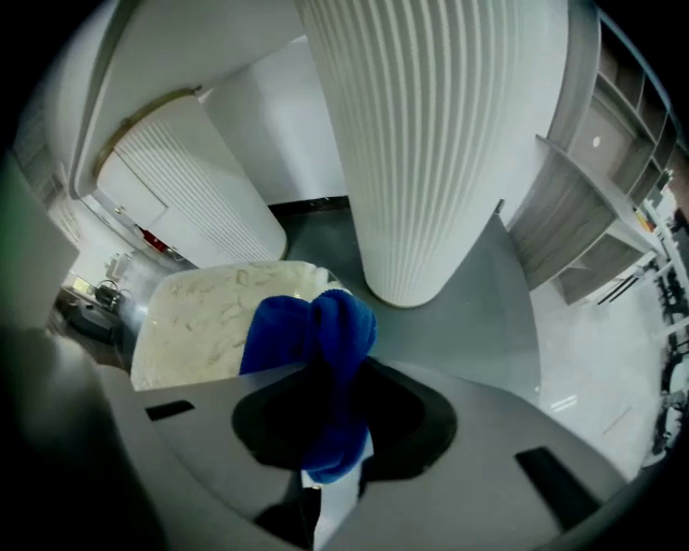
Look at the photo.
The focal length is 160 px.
### Find the distance between pixel 488,301 and the camera.
[A] 45.5 cm
[B] 31.6 cm
[C] 22.0 cm
[A]

### Estimate how far from the lens the cloth seen at 313,327 is.
[A] 83.3 cm
[B] 19.7 cm
[C] 9.6 cm
[D] 40.5 cm
[C]

### Pixel 403,155: more than 7 cm from the lens or not?
[A] No
[B] Yes
[B]

### Find which of pixel 365,318 and pixel 464,178 lies farther from the camera.
[A] pixel 464,178
[B] pixel 365,318
[A]

### Am I right that pixel 263,198 is closer to the camera than pixel 240,165, or not?
[A] No
[B] Yes
[A]

